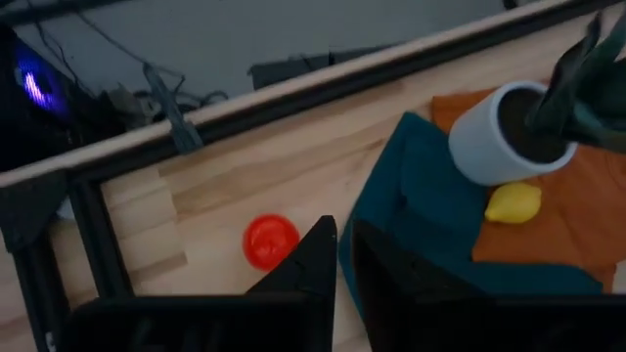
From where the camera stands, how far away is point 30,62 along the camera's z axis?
0.633 meters

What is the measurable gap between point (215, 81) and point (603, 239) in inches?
49.24

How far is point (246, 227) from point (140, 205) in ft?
0.358

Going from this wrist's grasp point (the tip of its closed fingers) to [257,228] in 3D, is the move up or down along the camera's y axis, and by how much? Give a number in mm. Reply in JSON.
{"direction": "down", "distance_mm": 26}

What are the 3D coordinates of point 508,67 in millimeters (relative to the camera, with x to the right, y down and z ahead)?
(252, -145, 410)

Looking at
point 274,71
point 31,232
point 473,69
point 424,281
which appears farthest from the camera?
point 274,71

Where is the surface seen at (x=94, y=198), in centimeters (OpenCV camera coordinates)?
(-21.0, 1.9, 29.8)

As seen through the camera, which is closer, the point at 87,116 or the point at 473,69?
the point at 473,69

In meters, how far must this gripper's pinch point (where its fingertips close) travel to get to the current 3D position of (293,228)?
0.197

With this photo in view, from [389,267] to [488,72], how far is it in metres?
0.424

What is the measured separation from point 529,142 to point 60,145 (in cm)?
78.0

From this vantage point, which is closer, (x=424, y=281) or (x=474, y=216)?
(x=424, y=281)

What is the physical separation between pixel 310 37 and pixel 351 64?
1105mm

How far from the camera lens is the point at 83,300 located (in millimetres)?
292

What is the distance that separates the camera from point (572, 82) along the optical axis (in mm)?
229

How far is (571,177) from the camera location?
37.4 cm

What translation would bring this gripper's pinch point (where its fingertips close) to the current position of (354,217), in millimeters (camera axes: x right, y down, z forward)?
(32, 22, 229)

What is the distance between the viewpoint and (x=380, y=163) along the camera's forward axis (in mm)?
360

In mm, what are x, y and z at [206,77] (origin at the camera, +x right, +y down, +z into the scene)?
(-434, -406, 1263)

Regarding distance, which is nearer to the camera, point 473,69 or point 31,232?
point 31,232

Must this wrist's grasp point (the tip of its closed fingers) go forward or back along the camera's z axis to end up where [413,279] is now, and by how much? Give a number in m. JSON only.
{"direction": "back", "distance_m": 0.046}

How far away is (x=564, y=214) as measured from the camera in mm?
358

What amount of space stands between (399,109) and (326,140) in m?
0.101

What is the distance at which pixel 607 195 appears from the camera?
1.209ft

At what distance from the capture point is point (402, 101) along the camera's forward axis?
38.4cm

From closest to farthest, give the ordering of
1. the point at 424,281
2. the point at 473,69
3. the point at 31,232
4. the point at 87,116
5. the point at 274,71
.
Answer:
1. the point at 424,281
2. the point at 31,232
3. the point at 473,69
4. the point at 274,71
5. the point at 87,116

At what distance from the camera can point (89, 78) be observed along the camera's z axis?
3.925ft
